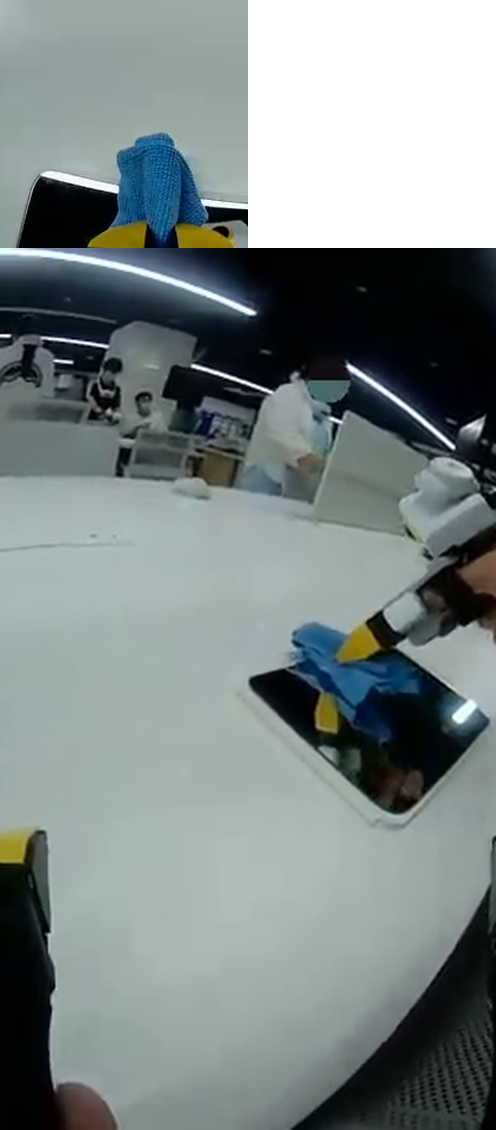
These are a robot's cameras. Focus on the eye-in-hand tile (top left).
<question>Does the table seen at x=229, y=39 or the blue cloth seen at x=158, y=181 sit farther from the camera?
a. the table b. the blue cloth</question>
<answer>a</answer>
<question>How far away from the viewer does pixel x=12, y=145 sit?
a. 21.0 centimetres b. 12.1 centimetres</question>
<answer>a</answer>
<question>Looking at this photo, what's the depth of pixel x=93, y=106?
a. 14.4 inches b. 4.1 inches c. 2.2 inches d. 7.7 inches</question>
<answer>d</answer>
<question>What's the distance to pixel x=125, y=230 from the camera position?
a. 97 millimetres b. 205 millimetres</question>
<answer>a</answer>
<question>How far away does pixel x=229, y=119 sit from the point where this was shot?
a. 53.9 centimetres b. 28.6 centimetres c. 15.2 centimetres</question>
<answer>c</answer>
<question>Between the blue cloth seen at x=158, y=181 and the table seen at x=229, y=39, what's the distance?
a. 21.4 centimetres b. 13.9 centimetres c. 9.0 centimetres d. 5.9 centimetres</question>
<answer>b</answer>
